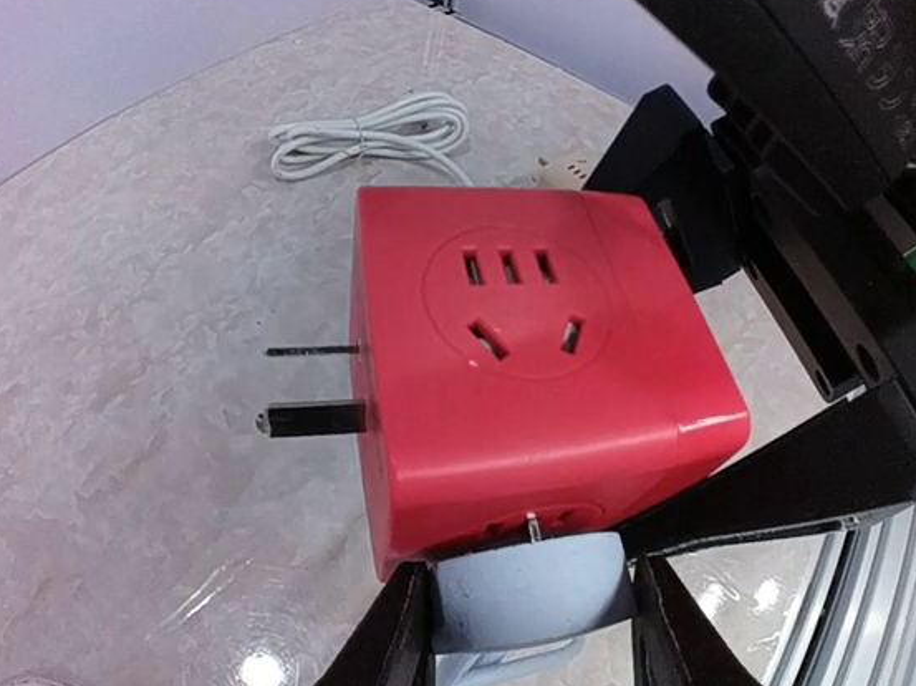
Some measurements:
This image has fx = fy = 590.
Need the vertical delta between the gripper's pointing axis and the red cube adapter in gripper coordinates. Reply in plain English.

4.1 centimetres up.

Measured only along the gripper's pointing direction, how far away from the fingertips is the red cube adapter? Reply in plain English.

Roughly 0.7 centimetres.

